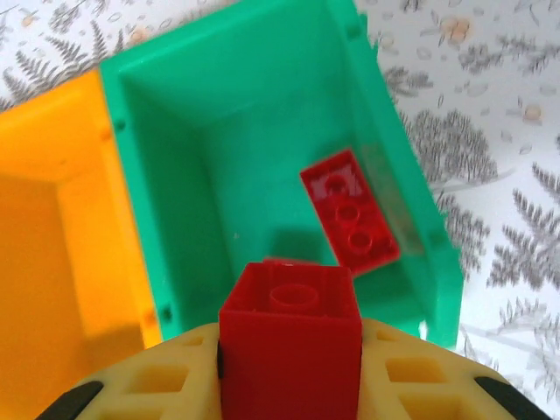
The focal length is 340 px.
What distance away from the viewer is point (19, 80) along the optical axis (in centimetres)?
27.5

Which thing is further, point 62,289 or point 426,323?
point 62,289

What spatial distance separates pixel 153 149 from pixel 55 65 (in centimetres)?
17.7

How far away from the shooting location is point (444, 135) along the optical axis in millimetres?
201

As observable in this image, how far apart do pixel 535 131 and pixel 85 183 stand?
0.293 meters

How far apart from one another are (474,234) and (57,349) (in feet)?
0.858

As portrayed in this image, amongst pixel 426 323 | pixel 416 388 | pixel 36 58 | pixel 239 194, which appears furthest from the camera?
pixel 36 58

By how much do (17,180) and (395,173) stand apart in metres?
0.233

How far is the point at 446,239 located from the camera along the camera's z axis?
4.91 inches

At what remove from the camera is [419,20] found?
209 millimetres

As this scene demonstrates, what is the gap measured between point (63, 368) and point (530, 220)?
11.46 inches

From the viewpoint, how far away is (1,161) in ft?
0.658

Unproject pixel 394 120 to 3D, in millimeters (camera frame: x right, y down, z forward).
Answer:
(43, -34, 131)

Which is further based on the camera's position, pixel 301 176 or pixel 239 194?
pixel 239 194

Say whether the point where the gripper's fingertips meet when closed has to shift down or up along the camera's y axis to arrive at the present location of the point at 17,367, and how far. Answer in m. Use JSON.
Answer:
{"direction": "down", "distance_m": 0.052}

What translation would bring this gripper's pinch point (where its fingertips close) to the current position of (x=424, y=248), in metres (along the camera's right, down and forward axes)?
(0.053, -0.021, 0.035)

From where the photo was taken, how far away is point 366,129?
0.161 m

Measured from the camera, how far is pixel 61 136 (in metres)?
0.196

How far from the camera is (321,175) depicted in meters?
0.190

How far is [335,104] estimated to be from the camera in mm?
213

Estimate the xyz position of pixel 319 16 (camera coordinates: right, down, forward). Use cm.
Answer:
(1.7, -9.0, 15.8)

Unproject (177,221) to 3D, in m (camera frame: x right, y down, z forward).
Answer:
(-0.051, 0.006, 0.167)

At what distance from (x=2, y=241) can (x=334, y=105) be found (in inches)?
8.51

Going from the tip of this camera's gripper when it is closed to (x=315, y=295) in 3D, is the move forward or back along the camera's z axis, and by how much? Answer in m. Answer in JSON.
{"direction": "back", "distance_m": 0.019}

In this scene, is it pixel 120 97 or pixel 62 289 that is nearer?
pixel 120 97

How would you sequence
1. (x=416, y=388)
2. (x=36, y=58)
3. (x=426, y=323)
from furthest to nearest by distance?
(x=36, y=58)
(x=426, y=323)
(x=416, y=388)

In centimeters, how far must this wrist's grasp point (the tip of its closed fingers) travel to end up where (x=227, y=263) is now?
12.6
